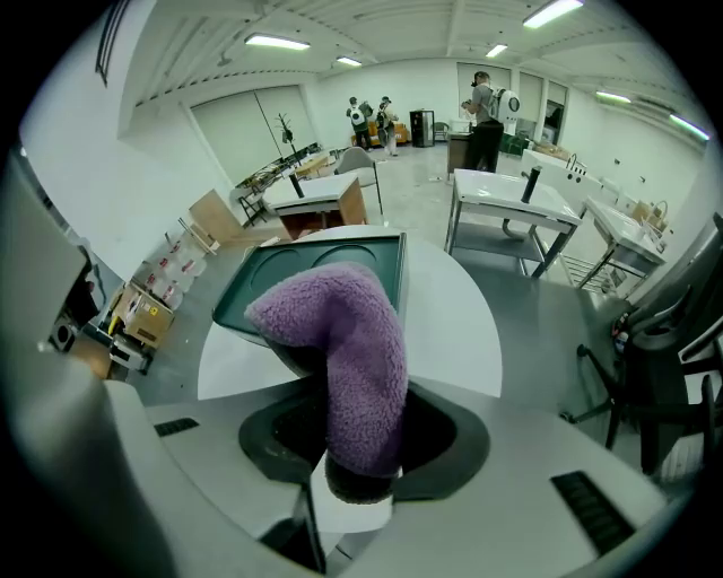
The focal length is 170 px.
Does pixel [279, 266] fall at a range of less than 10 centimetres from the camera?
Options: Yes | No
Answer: No
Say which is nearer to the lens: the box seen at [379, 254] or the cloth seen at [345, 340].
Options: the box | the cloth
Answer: the cloth
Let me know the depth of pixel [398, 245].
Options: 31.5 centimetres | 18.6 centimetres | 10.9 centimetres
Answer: 18.6 centimetres
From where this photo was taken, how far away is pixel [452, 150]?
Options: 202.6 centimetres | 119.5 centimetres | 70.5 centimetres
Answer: 202.6 centimetres
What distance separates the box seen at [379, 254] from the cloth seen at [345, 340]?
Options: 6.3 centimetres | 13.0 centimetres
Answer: 13.0 centimetres
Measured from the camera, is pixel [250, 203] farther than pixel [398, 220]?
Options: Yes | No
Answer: Yes
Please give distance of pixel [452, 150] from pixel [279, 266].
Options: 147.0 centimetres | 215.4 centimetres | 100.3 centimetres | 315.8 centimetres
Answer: 315.8 centimetres
